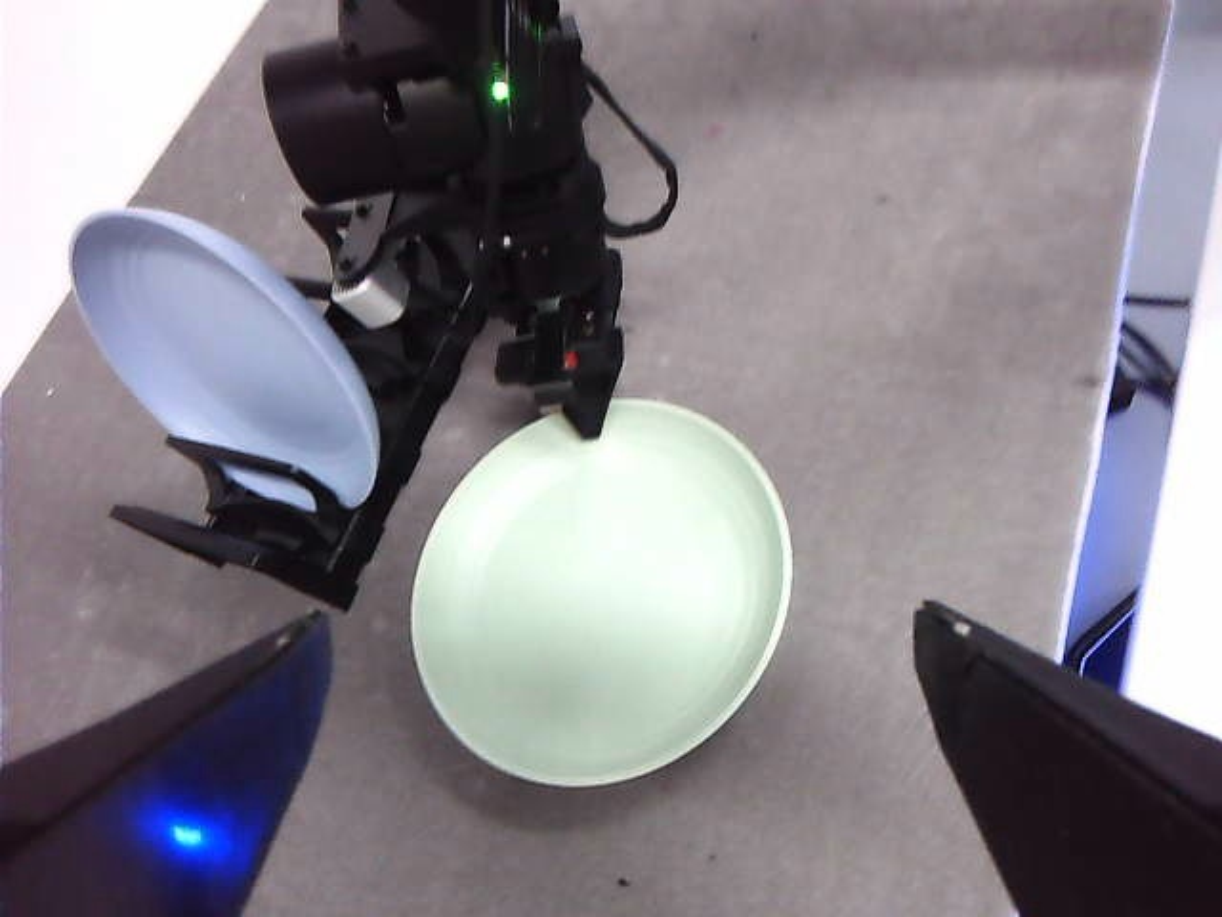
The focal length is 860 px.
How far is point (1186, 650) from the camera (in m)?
0.361
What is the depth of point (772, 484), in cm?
44.9
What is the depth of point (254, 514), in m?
0.524
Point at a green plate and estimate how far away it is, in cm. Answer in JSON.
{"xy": [602, 595], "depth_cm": 45.1}
